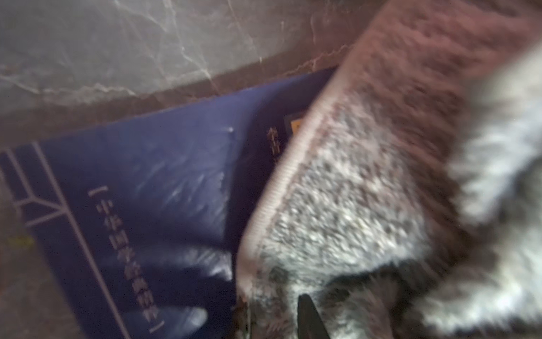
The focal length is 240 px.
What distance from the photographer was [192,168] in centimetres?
8.6

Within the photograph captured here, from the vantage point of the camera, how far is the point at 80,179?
2.80 inches

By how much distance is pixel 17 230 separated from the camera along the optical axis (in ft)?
0.24

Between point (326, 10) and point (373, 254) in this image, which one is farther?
point (326, 10)

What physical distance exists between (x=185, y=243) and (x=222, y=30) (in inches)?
3.12

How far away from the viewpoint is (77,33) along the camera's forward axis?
7.7 centimetres

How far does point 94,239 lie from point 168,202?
0.02 metres

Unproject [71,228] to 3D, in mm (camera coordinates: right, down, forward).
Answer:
(-58, 16, 70)

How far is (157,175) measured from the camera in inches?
3.19

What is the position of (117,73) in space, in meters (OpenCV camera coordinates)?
(-0.052, -0.030, 0.082)

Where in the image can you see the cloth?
[379, 181]

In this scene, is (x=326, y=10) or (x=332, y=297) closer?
(x=332, y=297)

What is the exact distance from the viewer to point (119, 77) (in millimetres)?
82

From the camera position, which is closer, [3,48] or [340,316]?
[3,48]

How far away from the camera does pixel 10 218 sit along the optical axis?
0.234 ft

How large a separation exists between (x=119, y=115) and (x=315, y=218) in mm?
78

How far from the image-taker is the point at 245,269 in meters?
0.09
